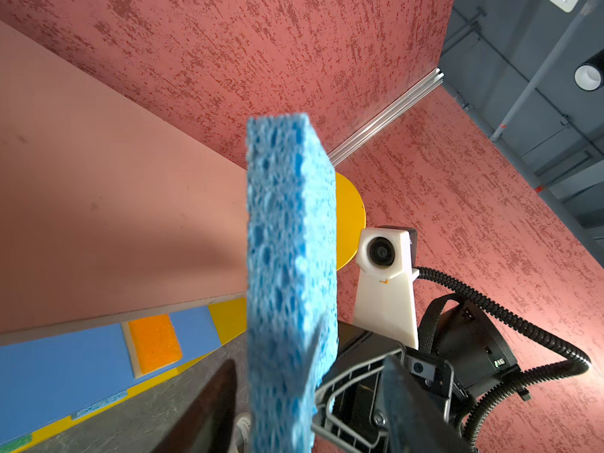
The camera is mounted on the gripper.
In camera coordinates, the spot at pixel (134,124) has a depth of 23.6 centimetres.
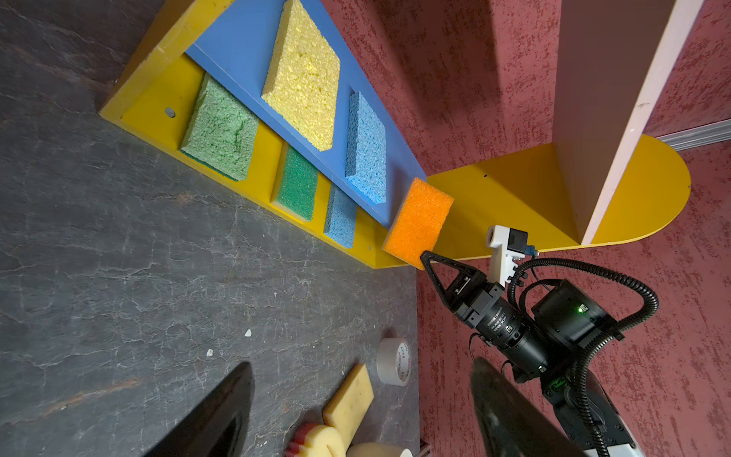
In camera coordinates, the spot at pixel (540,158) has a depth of 49.7 centimetres.
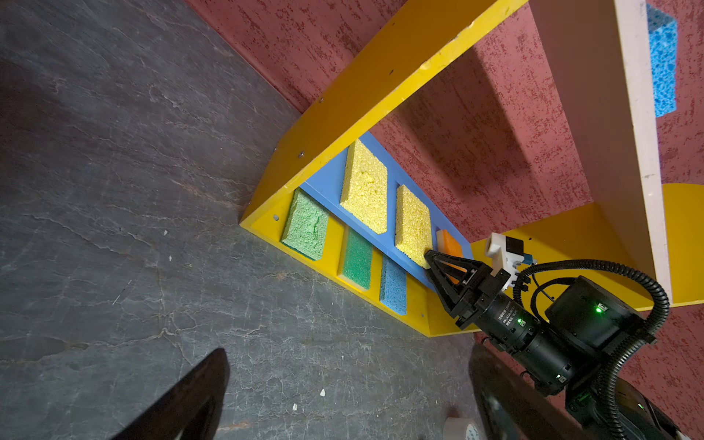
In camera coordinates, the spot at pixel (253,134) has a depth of 43.8 centimetres.
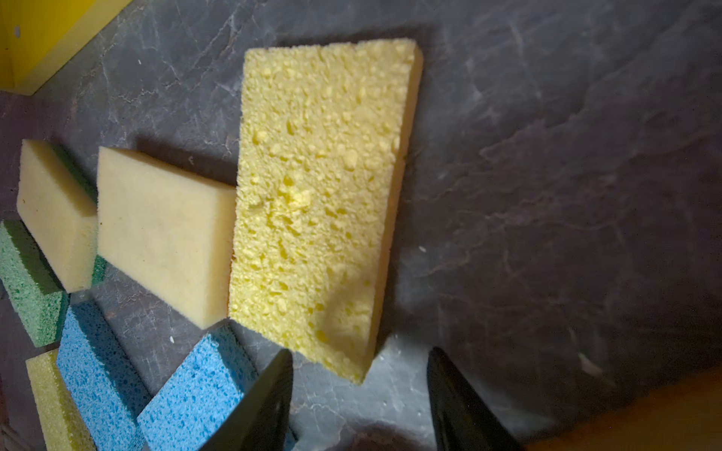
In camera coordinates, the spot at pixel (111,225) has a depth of 16.5 centimetres.
